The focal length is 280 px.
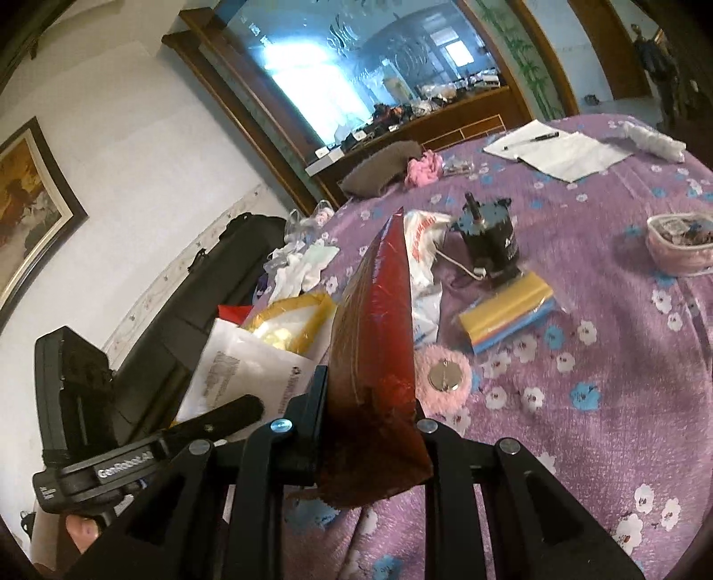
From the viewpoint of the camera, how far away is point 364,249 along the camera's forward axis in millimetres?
453

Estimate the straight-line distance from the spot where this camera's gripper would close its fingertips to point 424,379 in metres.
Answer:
0.079

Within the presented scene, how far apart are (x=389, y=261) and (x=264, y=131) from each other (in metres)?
1.865

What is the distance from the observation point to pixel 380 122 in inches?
46.29

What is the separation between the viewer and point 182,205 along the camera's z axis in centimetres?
135.5

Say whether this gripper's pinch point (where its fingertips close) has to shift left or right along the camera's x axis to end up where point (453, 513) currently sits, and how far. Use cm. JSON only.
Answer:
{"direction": "right", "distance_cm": 2.1}

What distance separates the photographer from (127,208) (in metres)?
1.084

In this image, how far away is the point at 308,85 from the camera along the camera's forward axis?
1343 mm

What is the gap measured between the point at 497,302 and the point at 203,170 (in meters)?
1.874

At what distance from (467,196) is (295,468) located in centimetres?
25.3

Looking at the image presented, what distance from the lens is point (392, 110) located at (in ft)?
3.619

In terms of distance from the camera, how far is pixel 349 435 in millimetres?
78

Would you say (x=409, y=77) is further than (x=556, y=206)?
Yes

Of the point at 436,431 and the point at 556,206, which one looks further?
the point at 556,206

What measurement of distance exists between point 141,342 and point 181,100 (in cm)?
166.8

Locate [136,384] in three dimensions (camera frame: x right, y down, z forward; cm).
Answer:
(-97.0, 37.1, 90.4)

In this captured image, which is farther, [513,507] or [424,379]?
[424,379]

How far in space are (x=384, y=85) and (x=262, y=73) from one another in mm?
831

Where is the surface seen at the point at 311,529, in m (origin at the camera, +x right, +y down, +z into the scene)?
(-0.031, 0.170, 0.151)

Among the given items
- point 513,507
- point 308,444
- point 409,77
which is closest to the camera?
point 513,507

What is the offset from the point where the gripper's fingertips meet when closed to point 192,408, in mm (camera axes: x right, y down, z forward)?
(-102, 31, 14)

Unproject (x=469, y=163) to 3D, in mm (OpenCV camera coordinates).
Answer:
(245, -291, 492)

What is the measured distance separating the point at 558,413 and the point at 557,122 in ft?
2.287

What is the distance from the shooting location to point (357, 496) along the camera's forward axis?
0.244 ft

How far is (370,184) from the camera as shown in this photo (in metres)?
0.651

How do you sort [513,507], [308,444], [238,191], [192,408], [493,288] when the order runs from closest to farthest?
[513,507] → [308,444] → [192,408] → [493,288] → [238,191]

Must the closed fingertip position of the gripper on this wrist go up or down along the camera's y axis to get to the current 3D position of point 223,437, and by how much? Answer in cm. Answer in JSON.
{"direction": "down", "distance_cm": 4.4}
